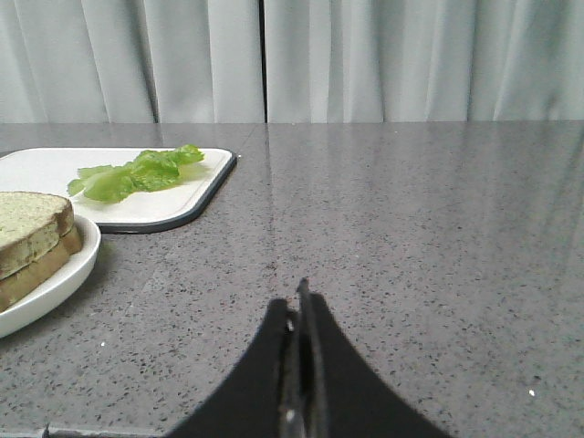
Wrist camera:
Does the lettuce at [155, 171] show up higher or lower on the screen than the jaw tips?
higher
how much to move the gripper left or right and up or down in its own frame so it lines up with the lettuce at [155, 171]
146 mm left and 58 mm down
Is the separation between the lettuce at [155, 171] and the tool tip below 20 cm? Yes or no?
no
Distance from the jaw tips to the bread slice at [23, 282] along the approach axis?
160 mm
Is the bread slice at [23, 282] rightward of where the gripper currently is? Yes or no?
no
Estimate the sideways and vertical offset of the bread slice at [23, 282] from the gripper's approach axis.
177 mm left and 78 mm down
